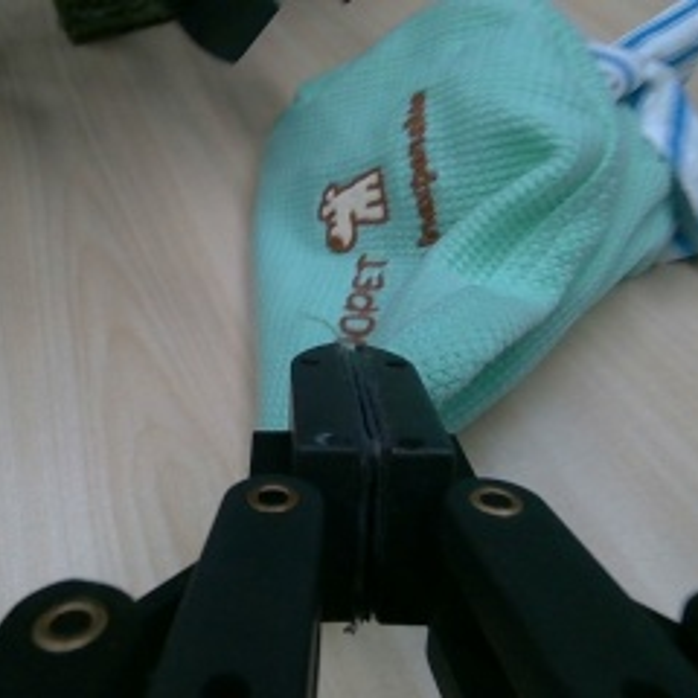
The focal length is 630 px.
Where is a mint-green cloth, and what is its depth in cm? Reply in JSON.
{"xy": [463, 207], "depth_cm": 15.9}
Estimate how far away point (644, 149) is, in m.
0.18
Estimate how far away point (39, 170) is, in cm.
24.9
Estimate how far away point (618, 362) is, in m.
0.18
